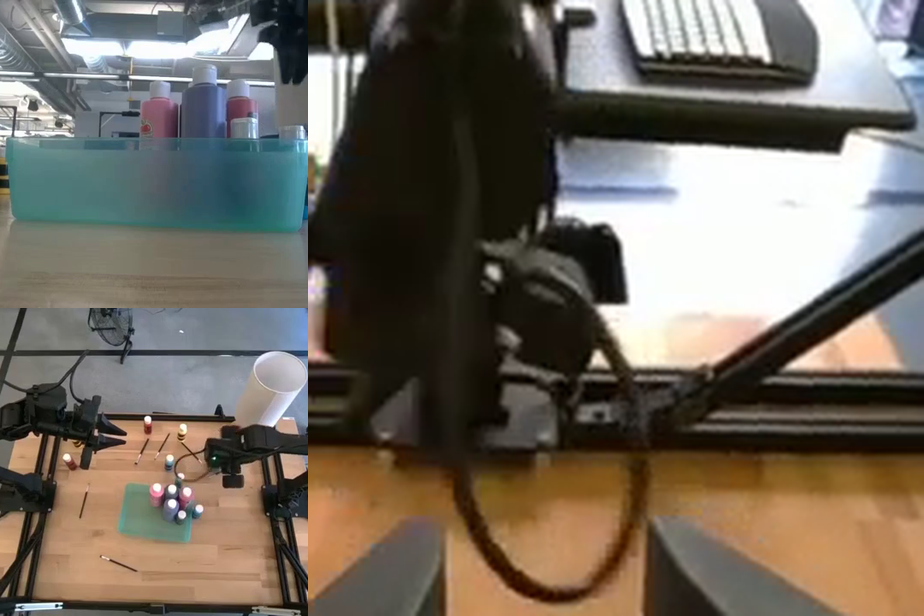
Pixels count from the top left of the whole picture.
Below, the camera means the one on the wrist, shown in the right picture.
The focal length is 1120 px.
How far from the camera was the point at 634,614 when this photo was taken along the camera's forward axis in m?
0.672

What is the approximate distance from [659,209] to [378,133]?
258.2 cm

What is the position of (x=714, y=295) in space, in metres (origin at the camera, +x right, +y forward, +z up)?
(0.207, 2.573, 0.023)

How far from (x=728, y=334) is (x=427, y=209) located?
592mm

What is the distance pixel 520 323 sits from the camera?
1.401 feet

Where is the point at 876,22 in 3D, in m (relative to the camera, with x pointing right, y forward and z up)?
(0.818, 3.852, 0.915)

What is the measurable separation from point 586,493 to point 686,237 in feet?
6.764

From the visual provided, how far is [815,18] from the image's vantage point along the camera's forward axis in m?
1.334

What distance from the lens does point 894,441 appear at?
0.827 metres

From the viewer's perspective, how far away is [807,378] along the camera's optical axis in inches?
33.52

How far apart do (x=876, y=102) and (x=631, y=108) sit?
24.5cm

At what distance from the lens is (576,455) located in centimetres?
78.5

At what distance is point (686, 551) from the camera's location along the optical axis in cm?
9.7

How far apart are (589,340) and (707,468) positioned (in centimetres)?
36.1

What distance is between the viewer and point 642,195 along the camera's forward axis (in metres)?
2.932

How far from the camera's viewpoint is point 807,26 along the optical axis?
51.08 inches

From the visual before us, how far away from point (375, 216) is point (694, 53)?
2.908 ft

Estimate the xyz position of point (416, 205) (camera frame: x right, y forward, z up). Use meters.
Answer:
(-0.060, 0.332, 0.030)
